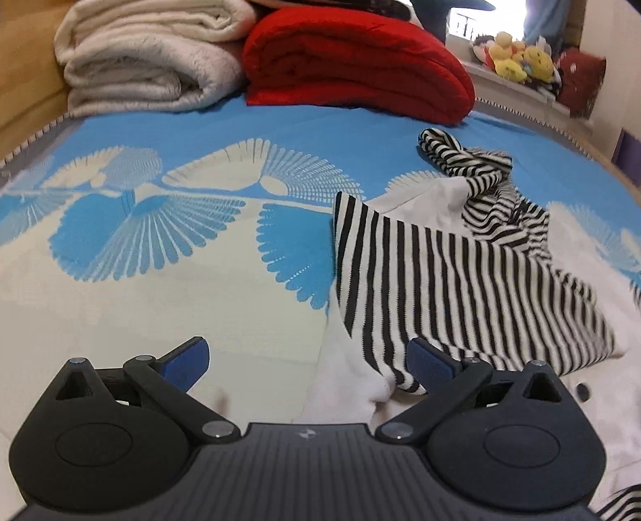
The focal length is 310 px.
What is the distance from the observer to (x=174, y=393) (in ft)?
0.230

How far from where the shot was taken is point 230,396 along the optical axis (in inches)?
7.92

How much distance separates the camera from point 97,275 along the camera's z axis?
0.262 m

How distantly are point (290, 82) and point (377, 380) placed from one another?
2.249 feet

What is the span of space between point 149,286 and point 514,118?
133.8 centimetres

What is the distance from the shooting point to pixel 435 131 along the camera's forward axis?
19.62 inches

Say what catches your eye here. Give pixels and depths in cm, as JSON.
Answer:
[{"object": "folded red blanket", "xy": [351, 71], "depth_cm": 60.8}, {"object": "crumpled black-and-white striped garment", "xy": [461, 279], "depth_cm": 29.1}]

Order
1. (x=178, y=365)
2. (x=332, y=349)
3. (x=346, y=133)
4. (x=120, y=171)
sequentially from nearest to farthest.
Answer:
(x=178, y=365) → (x=332, y=349) → (x=120, y=171) → (x=346, y=133)

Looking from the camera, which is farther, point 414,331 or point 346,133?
point 346,133

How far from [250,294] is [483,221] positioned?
0.326 metres

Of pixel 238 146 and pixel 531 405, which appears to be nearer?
pixel 531 405

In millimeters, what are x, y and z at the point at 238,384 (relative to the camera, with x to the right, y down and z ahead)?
(-61, 93, 209)

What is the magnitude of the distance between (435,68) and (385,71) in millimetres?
120

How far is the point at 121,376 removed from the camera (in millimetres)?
78

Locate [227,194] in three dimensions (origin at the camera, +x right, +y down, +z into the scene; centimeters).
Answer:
(-12.0, -8.6, 37.6)

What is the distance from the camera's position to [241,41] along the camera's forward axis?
0.632m

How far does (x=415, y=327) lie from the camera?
0.242 metres

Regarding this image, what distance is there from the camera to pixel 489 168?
44.9 centimetres
